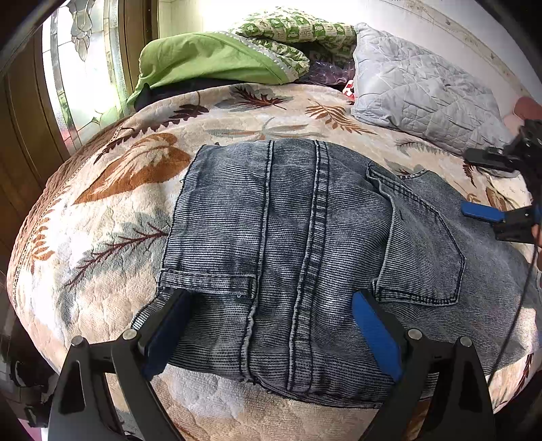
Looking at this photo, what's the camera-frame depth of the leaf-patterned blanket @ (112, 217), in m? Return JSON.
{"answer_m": 0.159}

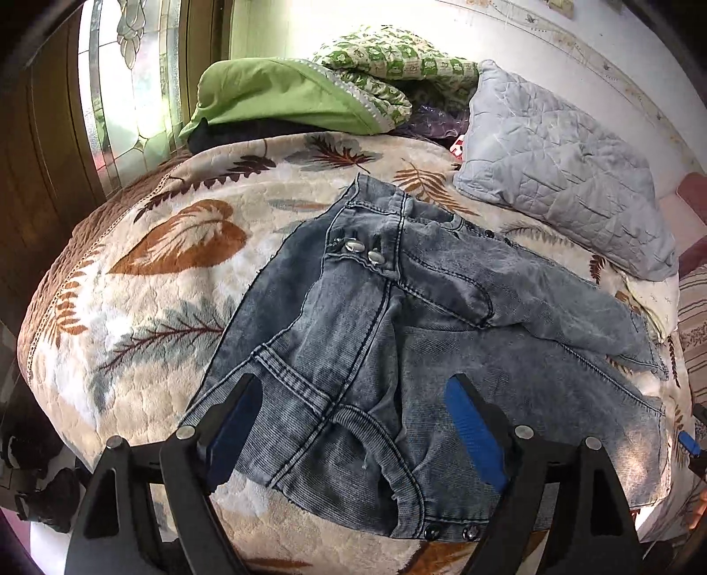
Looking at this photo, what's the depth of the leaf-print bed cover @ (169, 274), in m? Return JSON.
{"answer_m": 0.212}

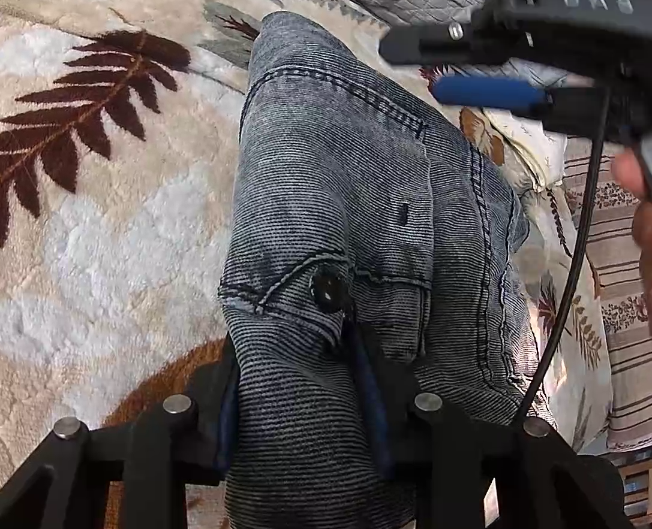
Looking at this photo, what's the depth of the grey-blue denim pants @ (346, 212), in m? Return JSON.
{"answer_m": 0.125}

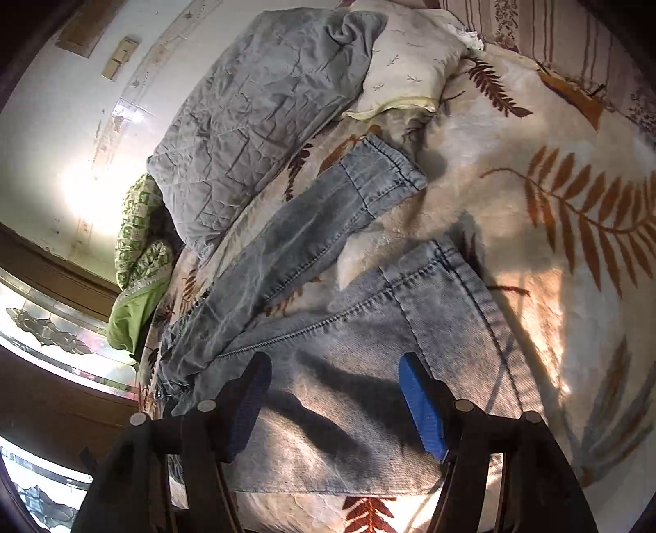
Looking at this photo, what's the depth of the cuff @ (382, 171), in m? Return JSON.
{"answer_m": 0.238}

